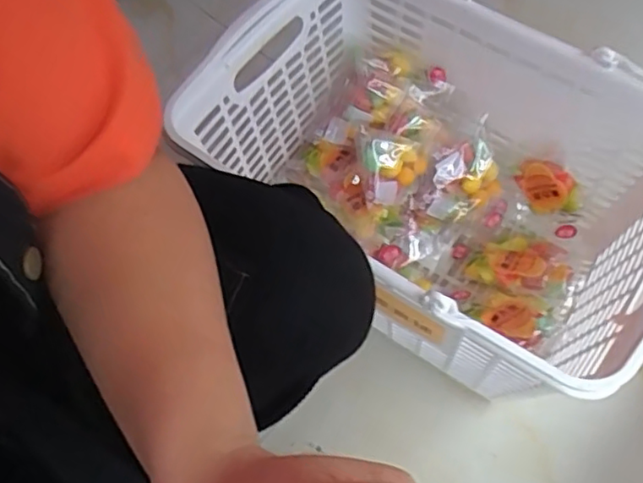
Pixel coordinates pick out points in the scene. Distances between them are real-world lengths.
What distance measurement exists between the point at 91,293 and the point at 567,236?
554 mm

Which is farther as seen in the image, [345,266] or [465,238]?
[465,238]

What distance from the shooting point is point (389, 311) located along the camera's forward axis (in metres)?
0.548

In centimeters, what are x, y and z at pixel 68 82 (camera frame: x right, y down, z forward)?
(-10.5, -6.6, 25.8)

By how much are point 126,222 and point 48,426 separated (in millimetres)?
149

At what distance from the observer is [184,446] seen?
0.219 m

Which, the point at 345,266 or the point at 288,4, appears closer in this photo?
the point at 345,266

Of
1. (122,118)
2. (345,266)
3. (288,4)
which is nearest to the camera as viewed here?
(122,118)

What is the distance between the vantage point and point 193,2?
936 mm

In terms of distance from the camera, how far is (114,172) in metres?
0.283

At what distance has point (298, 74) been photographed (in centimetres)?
66.4

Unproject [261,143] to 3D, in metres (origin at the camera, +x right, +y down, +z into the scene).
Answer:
(-0.065, -0.107, 0.667)

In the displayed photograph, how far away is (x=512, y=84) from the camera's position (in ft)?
2.041

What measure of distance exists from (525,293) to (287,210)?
35.2 cm

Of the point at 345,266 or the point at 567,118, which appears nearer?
the point at 345,266

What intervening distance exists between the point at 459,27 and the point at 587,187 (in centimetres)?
21.8

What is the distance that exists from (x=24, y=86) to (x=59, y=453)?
21.7 centimetres

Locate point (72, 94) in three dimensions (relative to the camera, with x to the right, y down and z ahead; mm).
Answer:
(-104, -62, 261)

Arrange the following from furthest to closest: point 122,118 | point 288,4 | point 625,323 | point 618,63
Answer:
point 288,4
point 618,63
point 625,323
point 122,118

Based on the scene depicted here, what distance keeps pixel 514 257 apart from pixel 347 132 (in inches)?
9.12

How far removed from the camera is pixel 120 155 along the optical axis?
11.03 inches

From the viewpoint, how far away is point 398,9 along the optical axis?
64.6 centimetres

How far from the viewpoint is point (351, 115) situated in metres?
0.678
